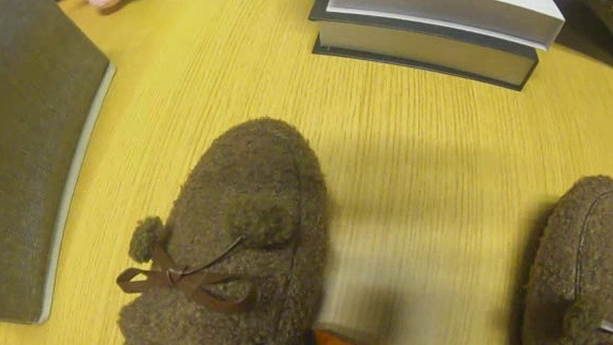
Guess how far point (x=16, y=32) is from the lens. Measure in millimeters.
Approximately 165 mm.
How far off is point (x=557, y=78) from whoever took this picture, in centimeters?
Approximately 23.1 cm.
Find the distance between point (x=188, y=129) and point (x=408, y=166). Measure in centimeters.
Approximately 15.9 cm.
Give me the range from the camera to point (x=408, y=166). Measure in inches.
Approximately 8.3 in.
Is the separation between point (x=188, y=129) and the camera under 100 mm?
No.
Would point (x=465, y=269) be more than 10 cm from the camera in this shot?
Yes.
